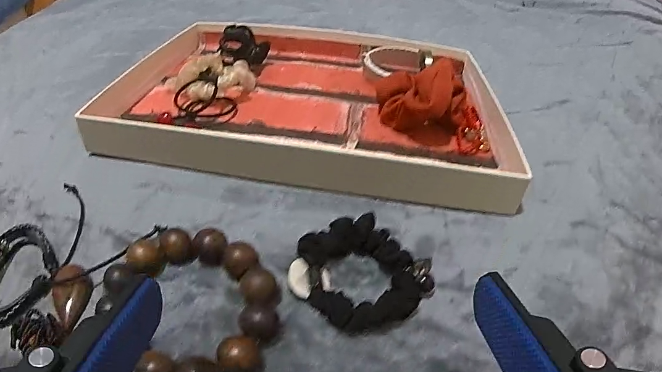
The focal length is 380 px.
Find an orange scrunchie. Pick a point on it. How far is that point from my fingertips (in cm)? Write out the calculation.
Where the fingertips would meet: at (316, 276), depth: about 12.9 cm
Orange scrunchie: at (429, 97), depth: about 27.6 cm
Ahead = object depth - fingertip depth = 27.6 - 12.9 = 14.7 cm
Right of the fingertips: about 8.6 cm
Down from the fingertips: about -9.3 cm
Distance = sqrt(ahead^2 + right^2 + down^2) = sqrt(14.7^2 + 8.6^2 + (-9.3)^2) = 19.4 cm
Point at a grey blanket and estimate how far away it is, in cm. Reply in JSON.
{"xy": [635, 192], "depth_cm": 24.3}
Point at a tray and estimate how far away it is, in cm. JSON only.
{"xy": [309, 128], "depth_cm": 31.1}
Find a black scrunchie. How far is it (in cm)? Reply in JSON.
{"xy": [346, 236], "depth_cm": 20.1}
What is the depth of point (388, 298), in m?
0.175
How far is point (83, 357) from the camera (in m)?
0.064
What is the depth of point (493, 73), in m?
0.429
